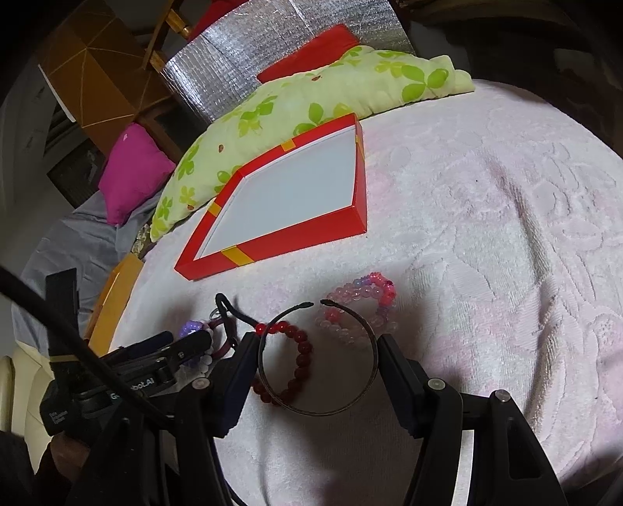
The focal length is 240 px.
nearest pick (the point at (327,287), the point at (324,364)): the point at (324,364)
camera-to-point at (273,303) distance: 20.6 cm
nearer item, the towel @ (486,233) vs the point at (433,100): the towel @ (486,233)
